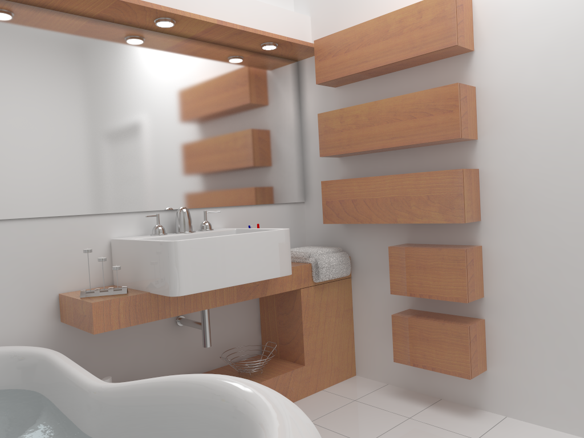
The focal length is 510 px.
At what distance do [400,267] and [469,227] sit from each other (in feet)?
1.26

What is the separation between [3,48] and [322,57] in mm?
1554

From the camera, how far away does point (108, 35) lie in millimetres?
2340

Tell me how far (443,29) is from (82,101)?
64.9 inches

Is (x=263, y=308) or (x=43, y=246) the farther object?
(x=263, y=308)

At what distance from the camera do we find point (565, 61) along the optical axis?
2.07 m

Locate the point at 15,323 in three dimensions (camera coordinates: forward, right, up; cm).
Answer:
(207, -113, -43)

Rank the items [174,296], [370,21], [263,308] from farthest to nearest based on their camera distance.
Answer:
1. [263,308]
2. [370,21]
3. [174,296]

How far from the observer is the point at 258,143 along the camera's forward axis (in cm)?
295

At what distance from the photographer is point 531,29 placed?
2159 mm

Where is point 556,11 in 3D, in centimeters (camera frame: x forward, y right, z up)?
(208, 109, 85)

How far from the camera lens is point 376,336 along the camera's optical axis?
287cm

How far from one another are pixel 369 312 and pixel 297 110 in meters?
1.32

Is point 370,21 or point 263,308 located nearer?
point 370,21

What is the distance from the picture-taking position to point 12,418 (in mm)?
1551

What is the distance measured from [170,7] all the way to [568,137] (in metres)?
1.88

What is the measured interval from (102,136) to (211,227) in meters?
0.69

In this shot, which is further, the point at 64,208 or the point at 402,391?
the point at 402,391

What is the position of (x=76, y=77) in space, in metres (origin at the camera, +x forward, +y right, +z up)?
(2.24, -0.95, 0.62)

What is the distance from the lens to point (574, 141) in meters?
2.07

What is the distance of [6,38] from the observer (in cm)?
205

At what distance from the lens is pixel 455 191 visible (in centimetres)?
229

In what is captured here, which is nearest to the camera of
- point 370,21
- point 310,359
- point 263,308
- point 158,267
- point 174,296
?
point 158,267
